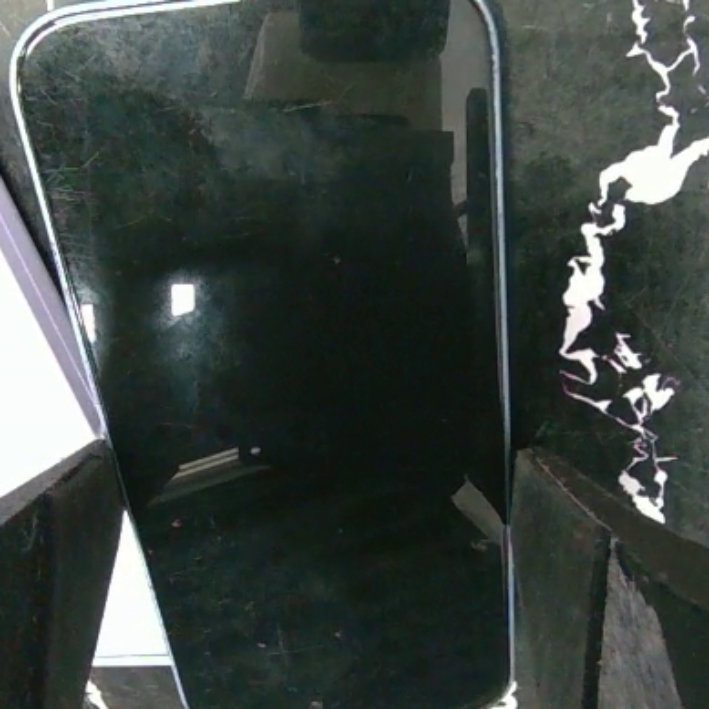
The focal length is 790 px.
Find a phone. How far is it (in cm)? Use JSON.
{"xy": [263, 119], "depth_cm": 11.9}
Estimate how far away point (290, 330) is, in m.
0.13
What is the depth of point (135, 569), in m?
0.20
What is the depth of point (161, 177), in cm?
12.3
